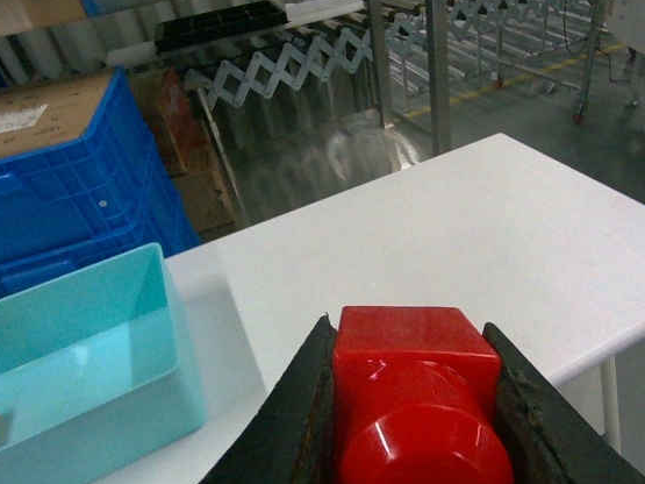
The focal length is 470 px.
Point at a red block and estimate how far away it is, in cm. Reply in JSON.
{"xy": [415, 405], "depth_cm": 7.2}
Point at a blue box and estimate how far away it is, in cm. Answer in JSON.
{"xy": [84, 340], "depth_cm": 62.0}
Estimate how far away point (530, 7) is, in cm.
200.1
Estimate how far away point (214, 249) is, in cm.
74.9
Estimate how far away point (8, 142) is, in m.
0.724
